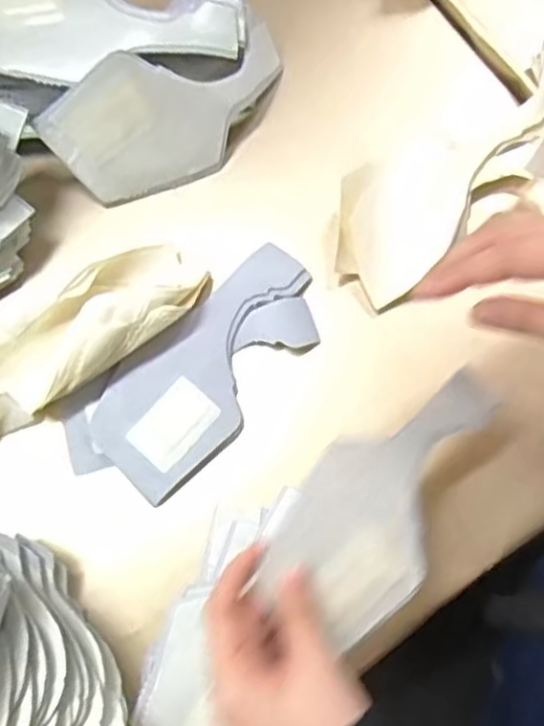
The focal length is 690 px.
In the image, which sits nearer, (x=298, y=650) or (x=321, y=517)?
(x=298, y=650)

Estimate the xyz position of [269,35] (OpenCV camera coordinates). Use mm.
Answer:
(-1, -230, 512)

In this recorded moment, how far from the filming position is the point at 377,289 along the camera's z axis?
47.2 centimetres

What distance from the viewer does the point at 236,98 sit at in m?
0.494

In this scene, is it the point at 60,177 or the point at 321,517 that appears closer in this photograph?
the point at 321,517

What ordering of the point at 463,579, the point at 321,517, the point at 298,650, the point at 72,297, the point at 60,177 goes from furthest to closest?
the point at 60,177, the point at 72,297, the point at 463,579, the point at 321,517, the point at 298,650

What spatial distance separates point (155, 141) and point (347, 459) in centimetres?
25.8

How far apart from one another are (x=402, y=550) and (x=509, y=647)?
14.2cm

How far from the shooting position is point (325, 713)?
30.1 cm

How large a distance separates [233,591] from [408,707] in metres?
0.263

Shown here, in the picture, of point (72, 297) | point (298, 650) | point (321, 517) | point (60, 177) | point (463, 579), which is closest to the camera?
point (298, 650)

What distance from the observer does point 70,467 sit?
1.504ft

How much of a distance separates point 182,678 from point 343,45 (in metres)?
0.454

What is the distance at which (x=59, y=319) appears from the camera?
46.2 centimetres

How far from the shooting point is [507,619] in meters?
0.435

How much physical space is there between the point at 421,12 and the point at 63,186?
0.295 meters

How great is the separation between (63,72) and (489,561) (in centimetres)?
41.5

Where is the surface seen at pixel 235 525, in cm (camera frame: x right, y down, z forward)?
(-2.3, 10.4, 43.6)

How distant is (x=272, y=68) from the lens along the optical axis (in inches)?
20.15

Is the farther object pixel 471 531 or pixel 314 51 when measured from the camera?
pixel 314 51

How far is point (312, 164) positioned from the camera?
1.706ft

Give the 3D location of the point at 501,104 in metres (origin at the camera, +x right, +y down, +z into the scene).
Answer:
(0.167, -0.186, 0.506)

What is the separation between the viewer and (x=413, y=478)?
383 mm
